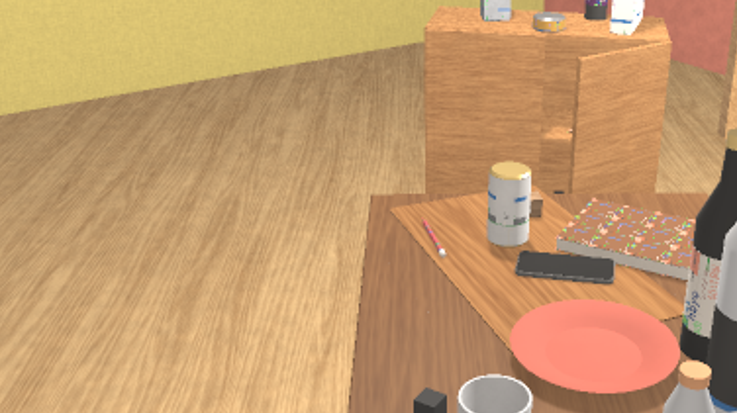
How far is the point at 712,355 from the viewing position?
98.9 centimetres

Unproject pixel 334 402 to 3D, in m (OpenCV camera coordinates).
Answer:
(-0.080, 0.495, 2.375)

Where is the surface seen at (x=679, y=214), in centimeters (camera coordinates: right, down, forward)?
(53.3, 1.4, 153.9)

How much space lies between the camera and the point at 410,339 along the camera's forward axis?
1222mm

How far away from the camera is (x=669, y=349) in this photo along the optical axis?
113.8 cm

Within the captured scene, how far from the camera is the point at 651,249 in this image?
1375 mm

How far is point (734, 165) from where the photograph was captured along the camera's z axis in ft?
3.43

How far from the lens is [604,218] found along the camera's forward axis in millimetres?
1479

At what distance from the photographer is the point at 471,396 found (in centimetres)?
101.0

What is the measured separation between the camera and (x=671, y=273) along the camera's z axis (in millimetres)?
1337

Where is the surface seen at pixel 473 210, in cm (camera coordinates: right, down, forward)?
(18.0, 0.8, 157.2)

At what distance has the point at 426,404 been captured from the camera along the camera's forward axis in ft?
3.44
